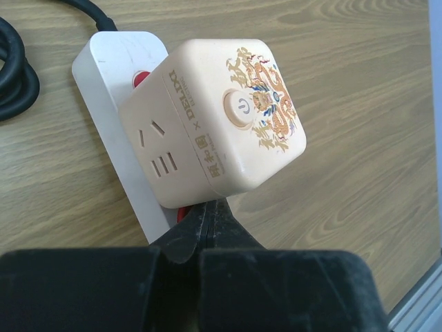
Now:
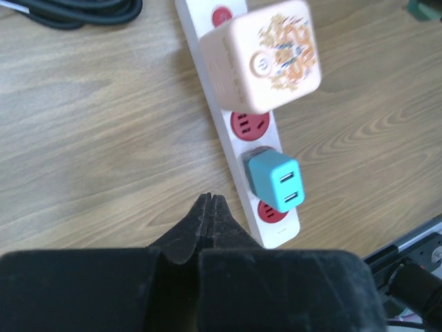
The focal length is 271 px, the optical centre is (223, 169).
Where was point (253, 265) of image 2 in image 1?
on the gripper
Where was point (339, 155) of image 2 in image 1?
hidden
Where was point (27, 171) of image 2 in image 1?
out of view
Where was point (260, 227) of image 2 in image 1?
out of view
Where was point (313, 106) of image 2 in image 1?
[248, 226]
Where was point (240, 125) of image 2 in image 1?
hidden
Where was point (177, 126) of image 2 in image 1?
hidden
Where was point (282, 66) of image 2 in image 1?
moved
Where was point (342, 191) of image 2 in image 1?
hidden
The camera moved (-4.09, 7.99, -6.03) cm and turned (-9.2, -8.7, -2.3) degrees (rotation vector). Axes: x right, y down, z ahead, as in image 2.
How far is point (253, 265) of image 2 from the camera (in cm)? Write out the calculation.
Match in image 1: it moves with the camera, so can't triangulate
Depth by eye ≈ 3.3 cm
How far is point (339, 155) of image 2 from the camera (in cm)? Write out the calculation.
Match in image 1: hidden, so can't triangulate
Depth by eye ≈ 31.8 cm
